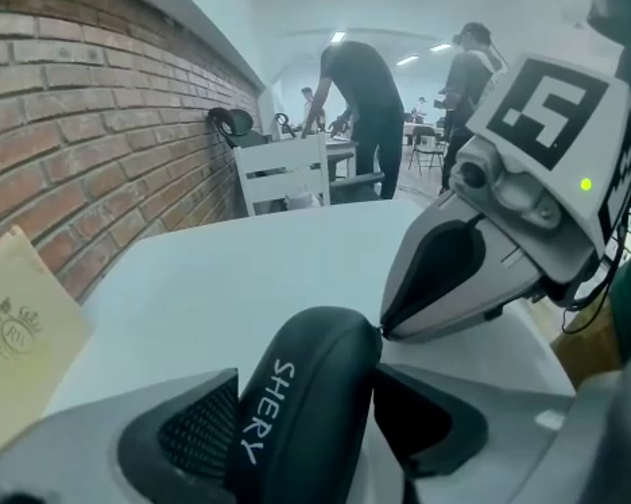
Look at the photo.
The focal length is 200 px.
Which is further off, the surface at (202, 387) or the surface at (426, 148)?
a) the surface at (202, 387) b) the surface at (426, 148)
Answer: b
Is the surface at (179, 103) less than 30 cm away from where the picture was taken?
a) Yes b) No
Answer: b
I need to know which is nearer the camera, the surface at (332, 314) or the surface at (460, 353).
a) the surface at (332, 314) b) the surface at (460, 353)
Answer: a
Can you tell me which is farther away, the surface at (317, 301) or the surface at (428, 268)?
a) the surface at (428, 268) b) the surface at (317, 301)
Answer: b
